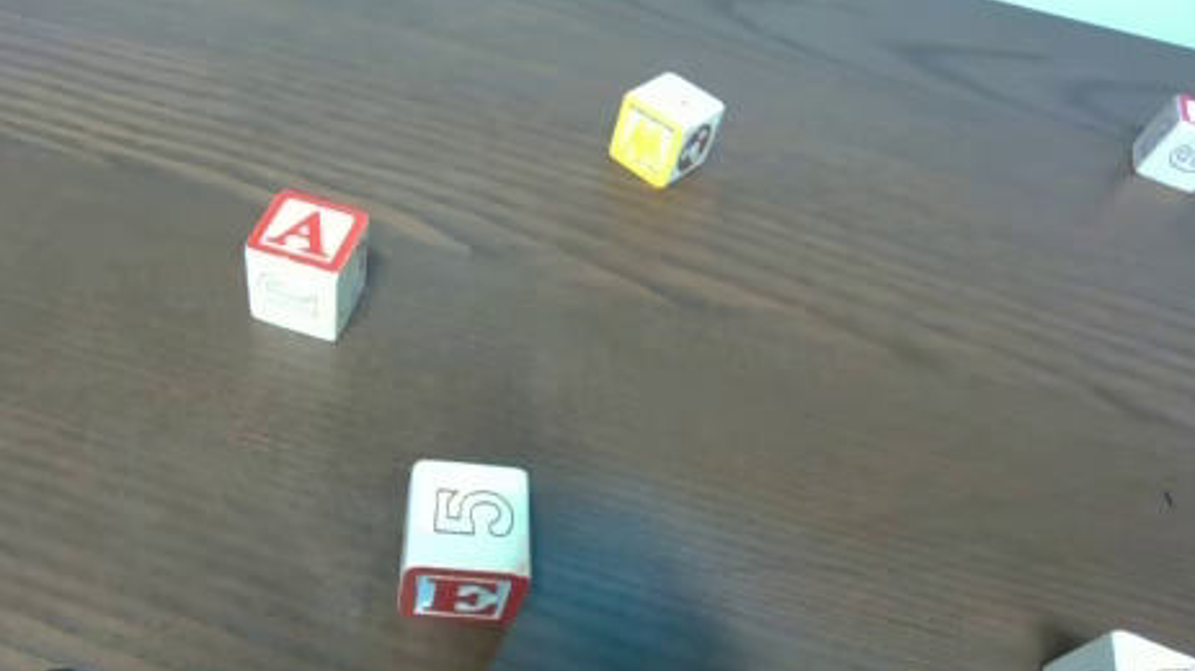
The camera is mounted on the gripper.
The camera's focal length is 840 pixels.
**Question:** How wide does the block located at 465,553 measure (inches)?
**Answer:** 1in

